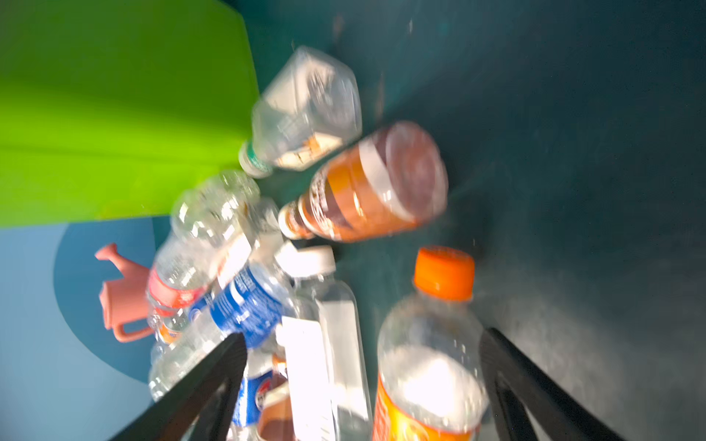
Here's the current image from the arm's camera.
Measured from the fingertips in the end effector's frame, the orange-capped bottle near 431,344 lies 38 mm right, 21 mm down and 14 mm forward.
